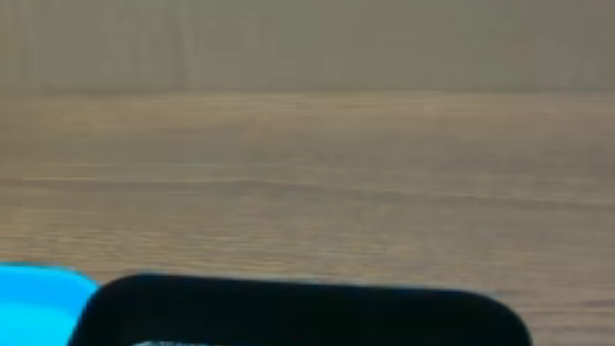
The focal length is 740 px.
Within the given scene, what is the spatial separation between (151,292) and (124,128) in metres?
0.262

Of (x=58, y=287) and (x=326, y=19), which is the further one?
(x=326, y=19)

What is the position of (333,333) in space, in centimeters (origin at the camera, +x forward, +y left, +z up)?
(35.4, -1.0, -7.3)

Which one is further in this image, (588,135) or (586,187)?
(588,135)

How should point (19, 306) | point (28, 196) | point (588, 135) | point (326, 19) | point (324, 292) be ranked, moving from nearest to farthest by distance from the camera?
point (324, 292), point (19, 306), point (28, 196), point (588, 135), point (326, 19)

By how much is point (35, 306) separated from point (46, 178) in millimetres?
150

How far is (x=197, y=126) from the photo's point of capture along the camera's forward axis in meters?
0.586

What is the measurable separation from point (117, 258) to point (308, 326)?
139mm

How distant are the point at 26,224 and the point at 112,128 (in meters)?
0.142

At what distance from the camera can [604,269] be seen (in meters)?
0.428

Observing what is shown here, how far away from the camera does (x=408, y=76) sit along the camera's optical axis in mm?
630

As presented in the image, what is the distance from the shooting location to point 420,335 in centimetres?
35.0

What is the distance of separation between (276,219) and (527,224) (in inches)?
5.73

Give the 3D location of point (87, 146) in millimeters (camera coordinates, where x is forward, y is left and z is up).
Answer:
(556, 171, 20)

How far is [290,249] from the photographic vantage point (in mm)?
442

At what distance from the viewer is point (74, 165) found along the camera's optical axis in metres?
0.531

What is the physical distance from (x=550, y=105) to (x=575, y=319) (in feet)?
0.825

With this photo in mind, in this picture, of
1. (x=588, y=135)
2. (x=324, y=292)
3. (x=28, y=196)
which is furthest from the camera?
(x=588, y=135)

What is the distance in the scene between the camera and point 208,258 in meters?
0.434

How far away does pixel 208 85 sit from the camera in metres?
0.645

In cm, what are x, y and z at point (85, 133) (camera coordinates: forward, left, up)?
(57.6, 17.9, 3.2)

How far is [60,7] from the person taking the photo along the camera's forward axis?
2.027ft

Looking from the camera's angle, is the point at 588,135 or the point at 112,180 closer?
the point at 112,180
